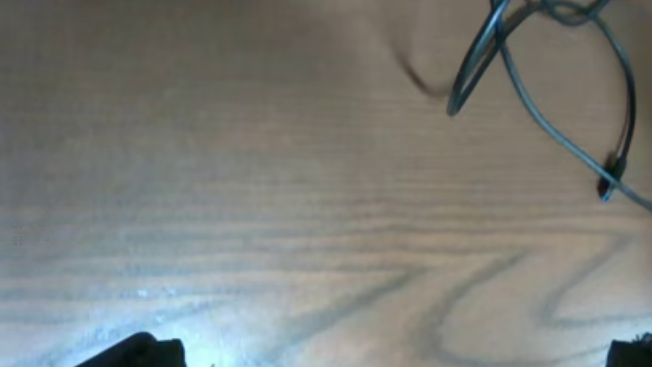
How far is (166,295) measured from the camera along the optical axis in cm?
25.0

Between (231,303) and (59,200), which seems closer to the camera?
(59,200)

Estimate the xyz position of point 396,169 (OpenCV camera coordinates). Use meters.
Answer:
(0.041, -0.008, 0.298)

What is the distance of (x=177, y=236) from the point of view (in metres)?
0.252

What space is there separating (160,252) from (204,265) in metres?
0.021

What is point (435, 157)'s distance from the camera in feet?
1.011

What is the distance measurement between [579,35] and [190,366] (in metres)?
0.334

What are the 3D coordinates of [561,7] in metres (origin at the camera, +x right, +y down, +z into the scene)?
(0.170, -0.128, 0.353)

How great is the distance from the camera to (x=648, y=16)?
0.393 meters

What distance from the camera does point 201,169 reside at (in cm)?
25.7

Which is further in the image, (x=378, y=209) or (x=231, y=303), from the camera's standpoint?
(x=378, y=209)

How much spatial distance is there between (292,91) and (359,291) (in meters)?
0.114

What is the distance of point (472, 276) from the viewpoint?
31.7 centimetres

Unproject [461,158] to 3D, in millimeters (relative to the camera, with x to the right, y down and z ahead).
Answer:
(85, -15, 316)

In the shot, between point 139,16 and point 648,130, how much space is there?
37.5 cm

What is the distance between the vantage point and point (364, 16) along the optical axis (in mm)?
292

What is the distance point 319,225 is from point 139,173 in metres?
0.091

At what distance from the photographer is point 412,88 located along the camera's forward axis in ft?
0.993

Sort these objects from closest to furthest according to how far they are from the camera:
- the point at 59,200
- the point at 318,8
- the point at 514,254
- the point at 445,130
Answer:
the point at 59,200
the point at 318,8
the point at 445,130
the point at 514,254

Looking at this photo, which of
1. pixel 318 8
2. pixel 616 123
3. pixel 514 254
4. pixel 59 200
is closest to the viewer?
pixel 59 200

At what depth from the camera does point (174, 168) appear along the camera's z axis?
25.2 cm

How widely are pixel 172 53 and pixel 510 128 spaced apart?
210mm
